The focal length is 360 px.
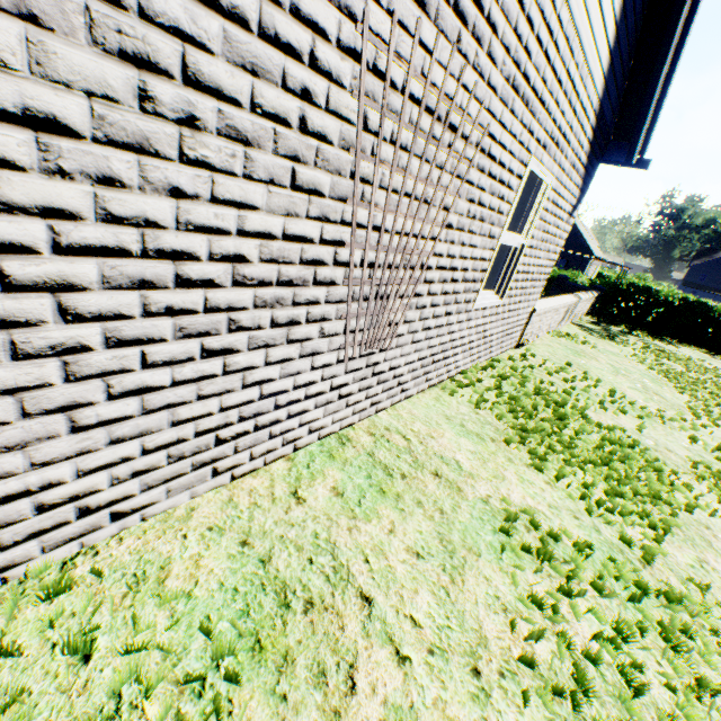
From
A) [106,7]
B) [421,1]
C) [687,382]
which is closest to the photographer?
[106,7]

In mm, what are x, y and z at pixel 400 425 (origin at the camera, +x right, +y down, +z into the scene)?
(376, 609, 3387)

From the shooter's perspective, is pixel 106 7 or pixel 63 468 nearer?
pixel 106 7

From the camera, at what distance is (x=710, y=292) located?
232 feet

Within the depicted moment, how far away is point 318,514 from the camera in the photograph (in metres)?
2.16

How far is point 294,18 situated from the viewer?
136cm

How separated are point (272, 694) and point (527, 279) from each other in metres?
5.59

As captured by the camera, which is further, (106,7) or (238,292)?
(238,292)

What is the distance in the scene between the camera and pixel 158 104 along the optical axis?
3.82ft

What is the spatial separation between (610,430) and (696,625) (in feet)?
8.33

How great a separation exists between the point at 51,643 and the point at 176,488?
739 millimetres

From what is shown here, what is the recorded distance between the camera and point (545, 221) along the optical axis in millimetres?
4844

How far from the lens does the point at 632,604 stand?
2188 mm

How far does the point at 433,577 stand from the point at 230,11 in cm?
258

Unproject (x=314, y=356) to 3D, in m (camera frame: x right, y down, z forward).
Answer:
(-0.30, -0.03, 2.35)

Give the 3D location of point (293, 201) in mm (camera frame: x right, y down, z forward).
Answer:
(-318, -756, 1710)

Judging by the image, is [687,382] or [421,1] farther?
[687,382]

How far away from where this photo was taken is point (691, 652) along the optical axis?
205 centimetres

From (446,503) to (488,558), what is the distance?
441 mm

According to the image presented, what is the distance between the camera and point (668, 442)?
478 centimetres

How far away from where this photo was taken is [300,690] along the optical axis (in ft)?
4.39

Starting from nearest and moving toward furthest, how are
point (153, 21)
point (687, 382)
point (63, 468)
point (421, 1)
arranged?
point (153, 21) < point (63, 468) < point (421, 1) < point (687, 382)

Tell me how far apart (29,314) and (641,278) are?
85393 millimetres
